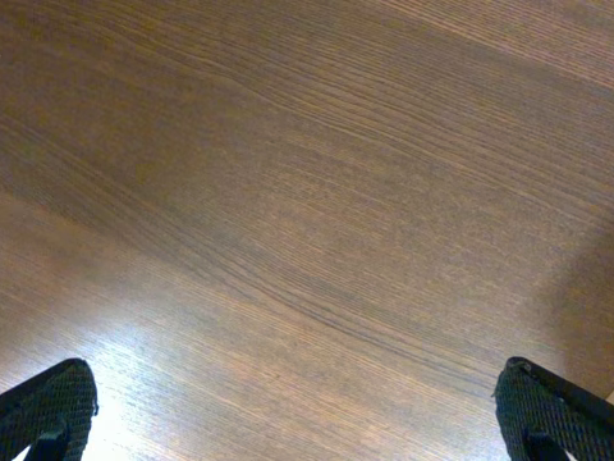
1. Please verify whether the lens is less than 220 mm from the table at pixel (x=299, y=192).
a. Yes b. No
b
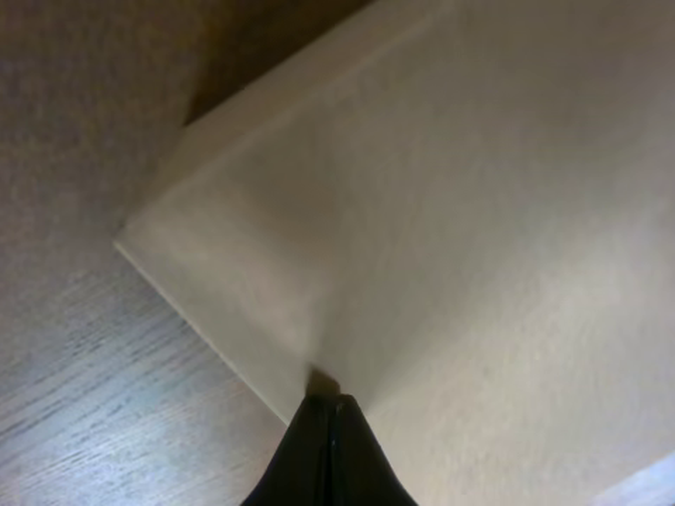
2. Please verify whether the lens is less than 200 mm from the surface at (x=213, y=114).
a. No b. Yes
b
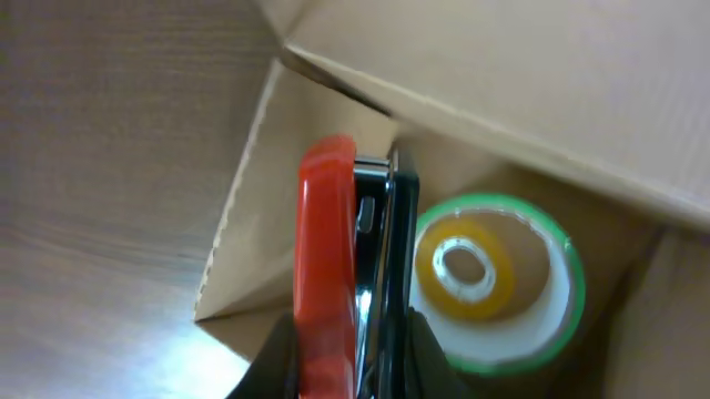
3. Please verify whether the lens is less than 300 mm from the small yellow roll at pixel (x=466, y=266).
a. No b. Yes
b
